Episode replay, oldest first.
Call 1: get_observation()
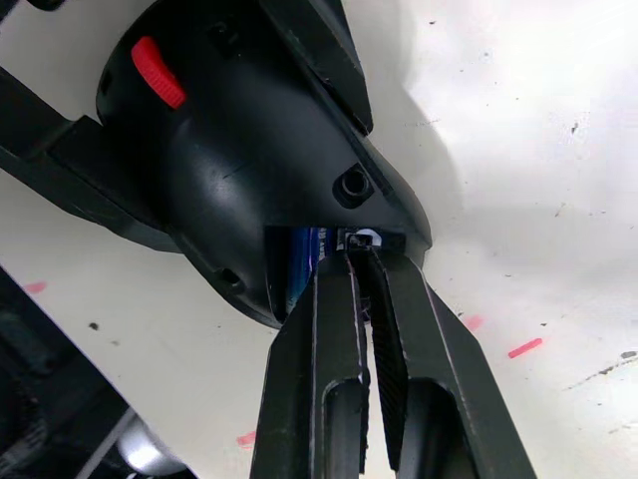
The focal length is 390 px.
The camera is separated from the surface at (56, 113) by 10cm.
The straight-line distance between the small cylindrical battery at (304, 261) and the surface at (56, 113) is 7cm.
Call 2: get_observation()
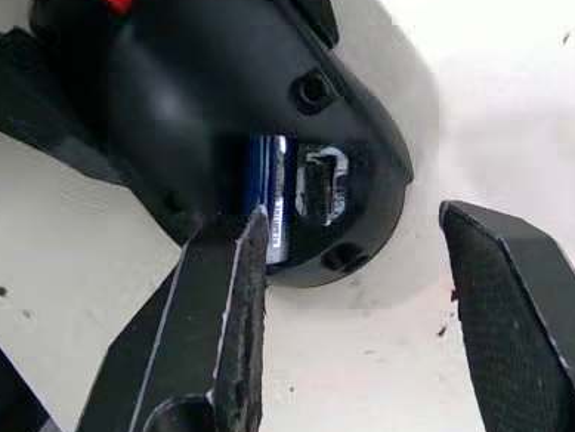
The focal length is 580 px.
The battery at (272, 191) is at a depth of 13cm.
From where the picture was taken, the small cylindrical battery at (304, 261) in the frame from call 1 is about 11cm away.
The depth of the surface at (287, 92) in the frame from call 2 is 13cm.
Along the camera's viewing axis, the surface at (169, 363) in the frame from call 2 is 6cm out.
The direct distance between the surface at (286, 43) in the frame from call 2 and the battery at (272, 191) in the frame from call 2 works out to 3cm.
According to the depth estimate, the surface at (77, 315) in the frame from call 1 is 16cm from the camera.
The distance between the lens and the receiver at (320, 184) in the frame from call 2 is 13cm.
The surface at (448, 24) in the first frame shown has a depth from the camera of 11cm.
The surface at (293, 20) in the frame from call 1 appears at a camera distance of 8cm.
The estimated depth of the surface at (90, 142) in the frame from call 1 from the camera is 10cm.
